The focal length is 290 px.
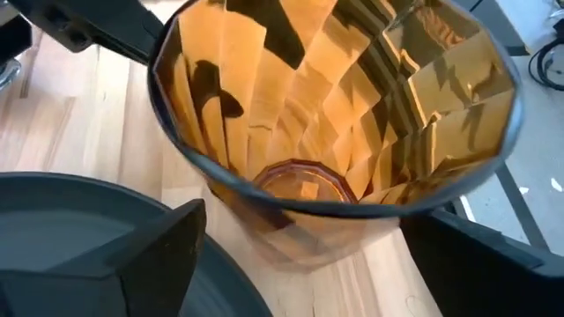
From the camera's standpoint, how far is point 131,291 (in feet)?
0.20

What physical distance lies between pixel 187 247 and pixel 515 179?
150.6cm

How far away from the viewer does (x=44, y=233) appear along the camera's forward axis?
142 mm

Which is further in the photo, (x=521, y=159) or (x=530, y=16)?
(x=530, y=16)

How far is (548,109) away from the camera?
54.53 inches

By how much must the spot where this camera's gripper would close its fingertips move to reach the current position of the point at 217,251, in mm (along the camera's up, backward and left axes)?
(-22, -18, 38)

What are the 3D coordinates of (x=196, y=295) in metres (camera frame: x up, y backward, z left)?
(-0.065, -0.136, 0.040)

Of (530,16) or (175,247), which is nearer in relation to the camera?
(175,247)

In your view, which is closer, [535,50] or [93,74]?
[93,74]

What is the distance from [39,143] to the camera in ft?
0.56

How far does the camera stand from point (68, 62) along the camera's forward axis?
0.648ft

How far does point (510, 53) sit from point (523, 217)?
3.020 ft

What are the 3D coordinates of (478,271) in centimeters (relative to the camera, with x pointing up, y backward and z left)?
(-2.8, -7.2, -5.0)

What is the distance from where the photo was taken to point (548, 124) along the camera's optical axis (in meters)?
1.34

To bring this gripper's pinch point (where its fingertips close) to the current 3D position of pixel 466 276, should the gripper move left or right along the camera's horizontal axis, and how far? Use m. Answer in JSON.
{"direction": "right", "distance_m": 0.039}

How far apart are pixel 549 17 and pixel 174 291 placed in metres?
2.46

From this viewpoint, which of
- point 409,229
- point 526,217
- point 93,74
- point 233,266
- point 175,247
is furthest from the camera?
point 526,217

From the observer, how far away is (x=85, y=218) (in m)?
0.14

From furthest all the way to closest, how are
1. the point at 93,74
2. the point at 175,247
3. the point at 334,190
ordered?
the point at 93,74 → the point at 334,190 → the point at 175,247

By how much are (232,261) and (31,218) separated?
0.339 feet

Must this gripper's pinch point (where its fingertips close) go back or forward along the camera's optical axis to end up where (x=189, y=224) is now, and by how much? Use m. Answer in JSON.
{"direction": "back", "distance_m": 0.020}

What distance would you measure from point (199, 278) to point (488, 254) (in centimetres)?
11.6

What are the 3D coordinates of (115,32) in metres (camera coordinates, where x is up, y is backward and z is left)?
(0.046, -0.102, 0.058)

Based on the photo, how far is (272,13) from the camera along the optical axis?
0.12 m

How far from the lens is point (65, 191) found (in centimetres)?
13.6

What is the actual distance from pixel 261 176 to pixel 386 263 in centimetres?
9.0

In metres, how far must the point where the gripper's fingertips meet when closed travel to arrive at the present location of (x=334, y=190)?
0.06
